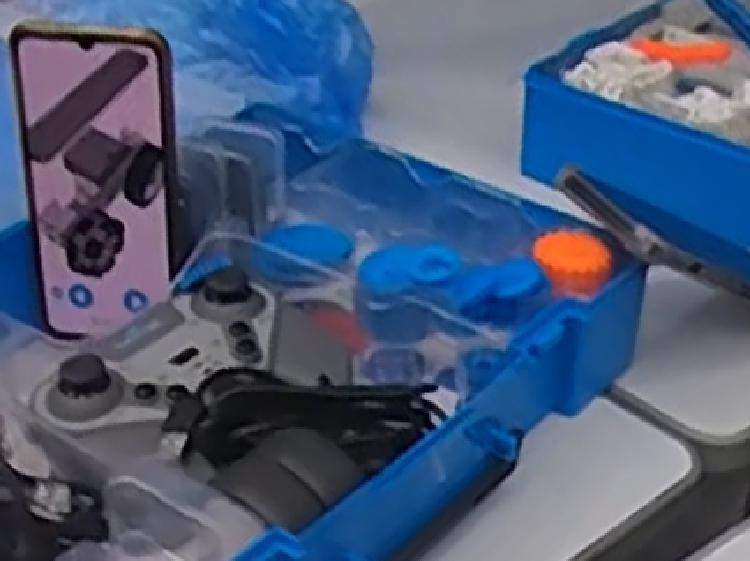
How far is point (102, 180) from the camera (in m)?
0.610
